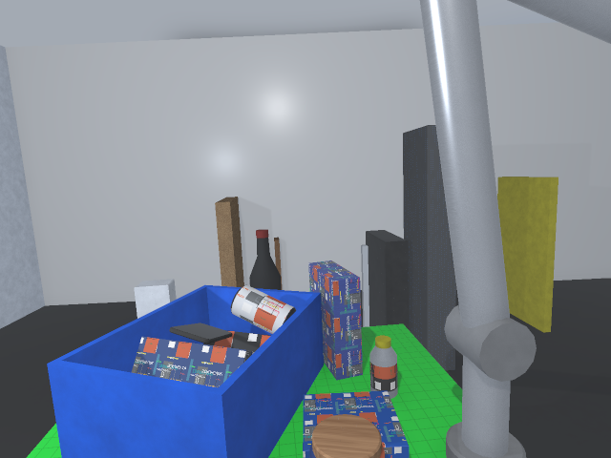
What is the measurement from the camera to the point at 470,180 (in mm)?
455

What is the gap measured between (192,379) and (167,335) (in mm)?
213

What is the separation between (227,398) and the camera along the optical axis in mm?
467

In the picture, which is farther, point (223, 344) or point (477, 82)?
point (223, 344)

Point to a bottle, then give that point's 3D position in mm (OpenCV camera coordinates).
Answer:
[384, 366], at (148, 258, 703)

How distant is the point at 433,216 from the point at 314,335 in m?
1.522

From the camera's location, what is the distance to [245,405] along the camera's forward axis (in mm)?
511

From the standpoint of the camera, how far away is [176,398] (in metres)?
0.480

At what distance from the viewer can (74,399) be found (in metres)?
0.547

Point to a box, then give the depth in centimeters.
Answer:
(339, 317), 76.7 centimeters

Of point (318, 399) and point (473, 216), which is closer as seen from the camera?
point (473, 216)

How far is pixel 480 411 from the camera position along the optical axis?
509 millimetres

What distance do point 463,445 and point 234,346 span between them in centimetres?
44.7

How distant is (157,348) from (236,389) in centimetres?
22.7

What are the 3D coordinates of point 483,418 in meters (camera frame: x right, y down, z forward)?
(0.241, 0.256, 0.507)

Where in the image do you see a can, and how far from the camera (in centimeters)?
(261, 309), 74.0 centimeters

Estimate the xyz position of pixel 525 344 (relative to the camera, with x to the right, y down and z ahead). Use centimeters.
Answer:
(28.1, 14.8, 47.9)

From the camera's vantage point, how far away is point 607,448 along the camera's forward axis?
1586 millimetres

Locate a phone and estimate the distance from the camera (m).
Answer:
(200, 332), 0.682 m

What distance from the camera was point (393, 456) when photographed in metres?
0.495

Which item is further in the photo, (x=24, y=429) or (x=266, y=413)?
(x=24, y=429)
